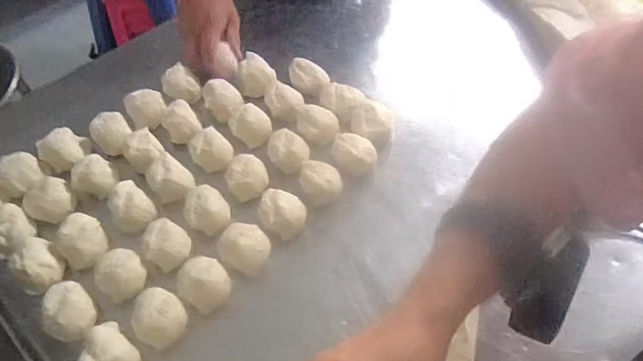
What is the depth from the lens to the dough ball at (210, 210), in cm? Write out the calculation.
Edge pixels: (207, 184), (207, 235)
True span across the view ~ 5.5 cm
Apparent span = 235 - 184 = 51 px
Focal length ~ 480 px
Depth = focal length * true span / apparent span = 480 * 5.5 / 51 = 51.8 cm
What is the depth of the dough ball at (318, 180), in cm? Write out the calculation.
Edge pixels: (318, 161), (318, 206)
True span across the view ~ 5.2 cm
Apparent span = 206 - 161 = 45 px
Depth = focal length * true span / apparent span = 480 * 5.2 / 45 = 55.5 cm
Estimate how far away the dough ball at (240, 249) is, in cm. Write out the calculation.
Edge pixels: (216, 248), (271, 248)
True span across the view ~ 5.7 cm
Apparent span = 271 - 216 = 55 px
Depth = focal length * true span / apparent span = 480 * 5.7 / 55 = 49.7 cm
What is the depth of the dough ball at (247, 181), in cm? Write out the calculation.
Edge pixels: (244, 153), (244, 202)
True span across the view ~ 5.6 cm
Apparent span = 202 - 153 = 49 px
Depth = focal length * true span / apparent span = 480 * 5.6 / 49 = 54.9 cm
